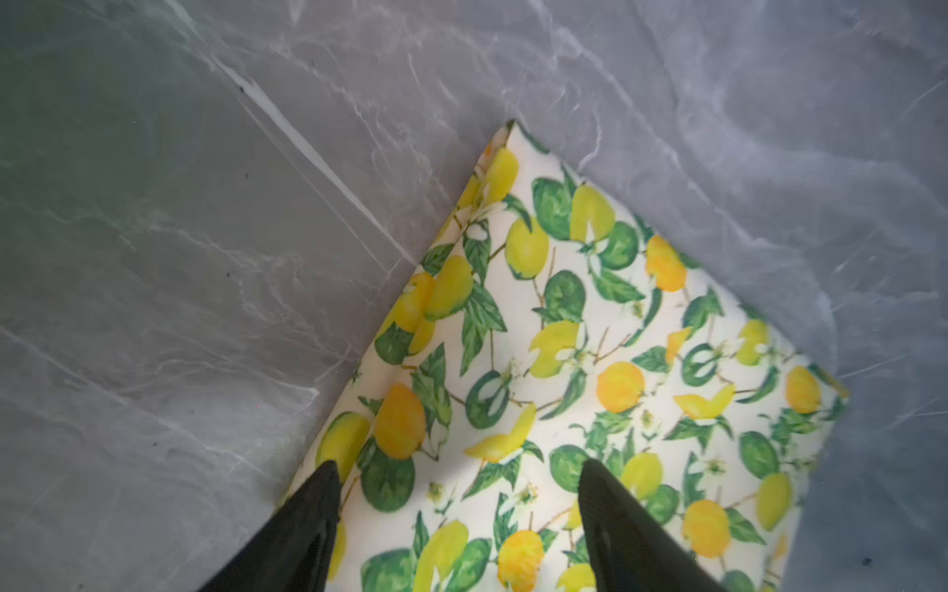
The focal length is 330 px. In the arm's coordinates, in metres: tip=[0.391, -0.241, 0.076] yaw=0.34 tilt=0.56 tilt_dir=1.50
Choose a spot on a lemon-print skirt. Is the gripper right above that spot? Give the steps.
Lemon-print skirt: at (564, 346)
Spot straight below the gripper: (449, 447)
Gap right in the image ≈ 0.048 m
Gap up in the image ≈ 0.031 m
Image right, in the arm's axes = (cos(yaw), sin(yaw)) = (cos(0.34), sin(0.34)) = (0.943, 0.333)
Image up, in the arm's axes = (-sin(yaw), cos(yaw)) = (-0.333, 0.943)
Move = gap right * image right + gap up * image up = 0.048 * (0.943, 0.333) + 0.031 * (-0.333, 0.943) = (0.035, 0.045) m
Target = tip + move = (0.391, -0.241) + (0.035, 0.045) = (0.426, -0.196) m
Distance to move = sqrt(0.035^2 + 0.045^2) = 0.057 m
Lined up (within 0.02 m)? 0.057 >= 0.02, so no
